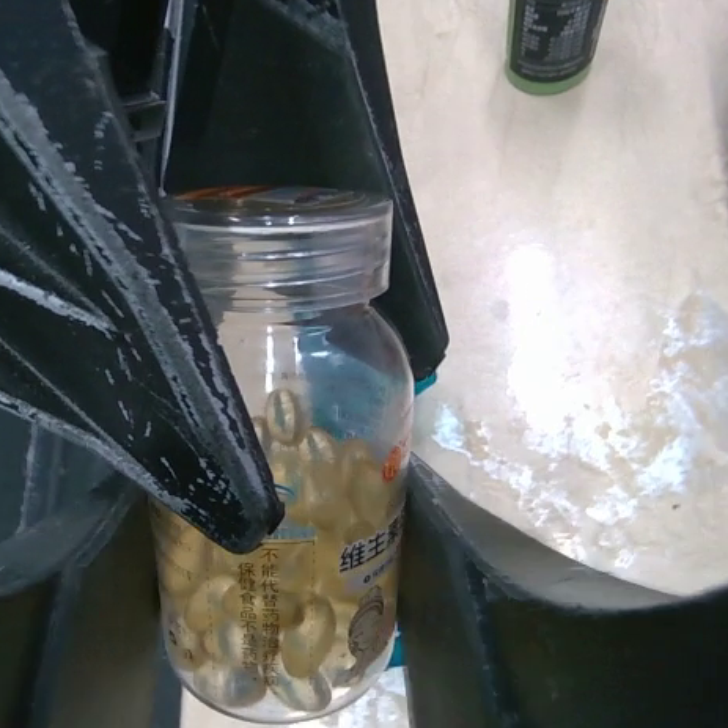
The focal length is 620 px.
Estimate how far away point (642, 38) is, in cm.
35.8
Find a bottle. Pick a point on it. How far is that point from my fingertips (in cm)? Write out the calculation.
Where the fingertips would meet: at (281, 459), depth: about 14.9 cm
Bottle: at (552, 30), depth: about 32.0 cm
Ahead = object depth - fingertip depth = 32.0 - 14.9 = 17.1 cm
Right of the fingertips: about 14.0 cm
Down from the fingertips: about -20.4 cm
Total distance = sqrt(ahead^2 + right^2 + down^2) = sqrt(17.1^2 + 14.0^2 + (-20.4)^2) = 30.1 cm
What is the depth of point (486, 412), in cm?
31.6
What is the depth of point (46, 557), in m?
0.081
